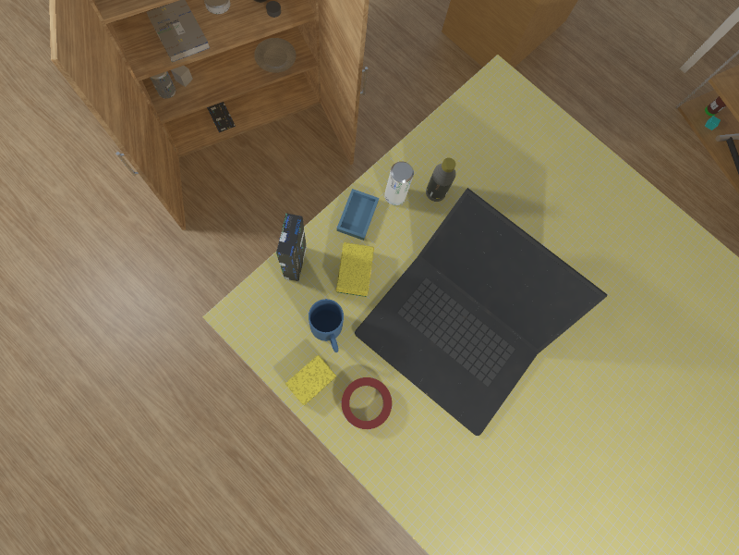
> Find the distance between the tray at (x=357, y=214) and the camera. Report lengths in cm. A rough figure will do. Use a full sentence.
The depth at the tray at (x=357, y=214) is 123 cm.
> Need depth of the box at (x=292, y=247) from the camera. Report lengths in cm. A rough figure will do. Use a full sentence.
The box at (x=292, y=247) appears at a camera distance of 100 cm.
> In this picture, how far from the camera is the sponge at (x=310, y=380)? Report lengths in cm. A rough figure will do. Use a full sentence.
The sponge at (x=310, y=380) appears at a camera distance of 109 cm.
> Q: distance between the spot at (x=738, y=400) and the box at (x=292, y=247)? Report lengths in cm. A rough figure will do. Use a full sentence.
The actual distance between the spot at (x=738, y=400) and the box at (x=292, y=247) is close to 110 cm.
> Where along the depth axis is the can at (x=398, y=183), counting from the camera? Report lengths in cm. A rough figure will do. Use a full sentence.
From the lens, the can at (x=398, y=183) is about 113 cm away.
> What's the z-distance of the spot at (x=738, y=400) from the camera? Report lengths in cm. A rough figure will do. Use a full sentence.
Relative to the camera, the spot at (x=738, y=400) sits at a depth of 119 cm.
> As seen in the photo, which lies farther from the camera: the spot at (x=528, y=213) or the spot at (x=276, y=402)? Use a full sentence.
Between the spot at (x=276, y=402) and the spot at (x=528, y=213), the one that lies farther from the camera is the spot at (x=276, y=402).
